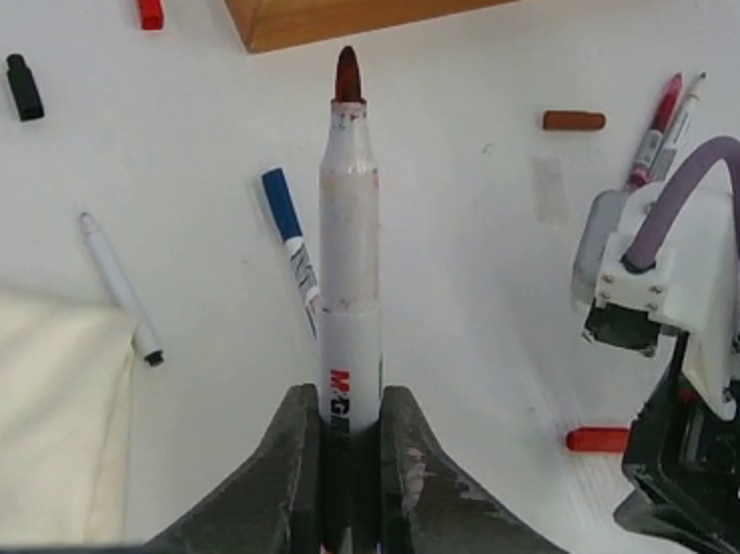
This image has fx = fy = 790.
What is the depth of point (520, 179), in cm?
46.8
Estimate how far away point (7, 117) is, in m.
0.392
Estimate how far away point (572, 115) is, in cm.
48.5
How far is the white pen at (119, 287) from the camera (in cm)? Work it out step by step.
Real span ~ 8.4 cm
Edges: (83, 213), (158, 364)
Apparent span = sqrt((158 - 83)**2 + (364 - 213)**2) = 169 px
Depth = focal length * real span / apparent span = 790 * 8.4 / 169 = 39.3 cm
